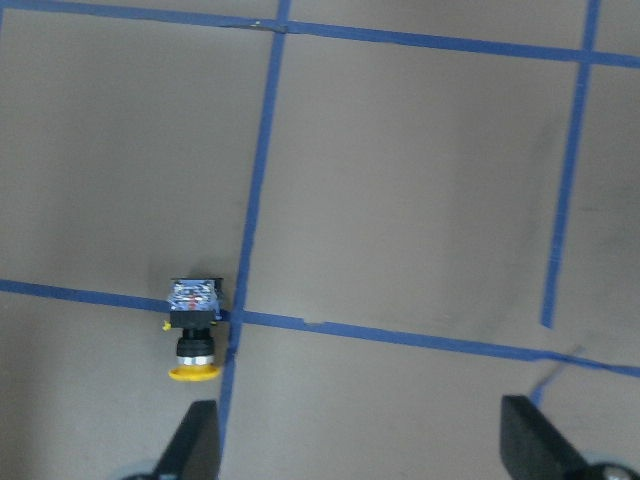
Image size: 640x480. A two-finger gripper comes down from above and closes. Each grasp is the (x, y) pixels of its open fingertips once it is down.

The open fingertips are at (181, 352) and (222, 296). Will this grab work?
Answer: No

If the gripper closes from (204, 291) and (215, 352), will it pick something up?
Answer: No

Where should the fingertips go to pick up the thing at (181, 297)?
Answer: [[167, 324], [236, 324]]

